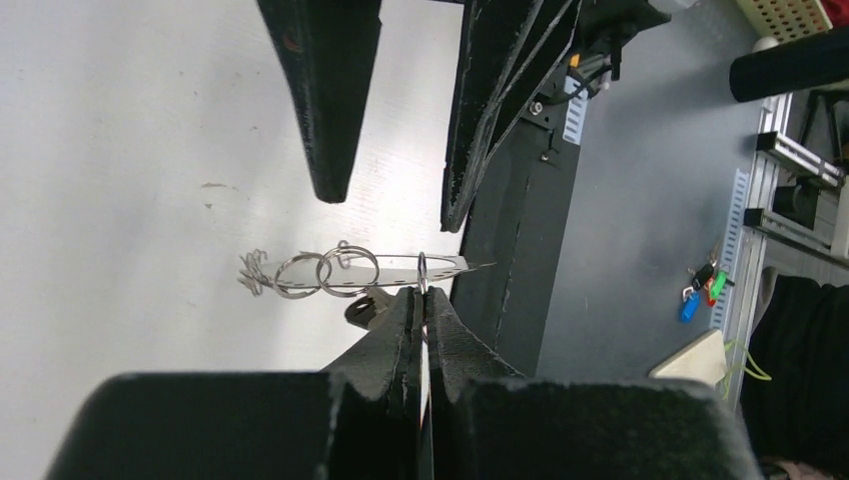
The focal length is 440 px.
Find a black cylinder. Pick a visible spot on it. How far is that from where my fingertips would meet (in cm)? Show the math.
Where the fingertips would meet: pixel (425, 297), depth ≈ 14.9 cm
Black cylinder: pixel (806, 64), depth ≈ 58.4 cm
Forward = object depth − fingertip depth = 58.4 − 14.9 = 43.5 cm
Right of the fingertips ≈ 51.3 cm
Down from the fingertips ≈ -26.2 cm
Total distance = √(forward² + right² + down²) = √(43.5² + 51.3² + (-26.2)²) = 72.2 cm
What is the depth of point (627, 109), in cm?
55.1
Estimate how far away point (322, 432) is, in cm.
3.2
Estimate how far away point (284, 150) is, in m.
0.363
